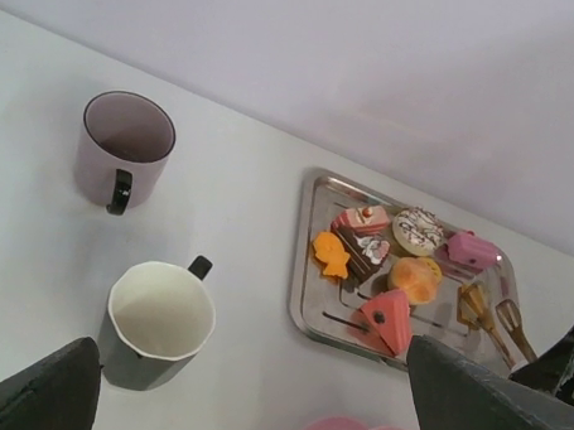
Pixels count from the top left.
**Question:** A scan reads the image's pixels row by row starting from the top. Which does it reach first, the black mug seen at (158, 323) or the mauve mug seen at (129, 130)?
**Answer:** The mauve mug

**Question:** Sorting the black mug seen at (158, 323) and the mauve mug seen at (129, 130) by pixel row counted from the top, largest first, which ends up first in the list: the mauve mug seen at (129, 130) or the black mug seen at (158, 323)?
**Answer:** The black mug

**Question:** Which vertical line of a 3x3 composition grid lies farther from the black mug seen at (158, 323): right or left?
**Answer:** Right

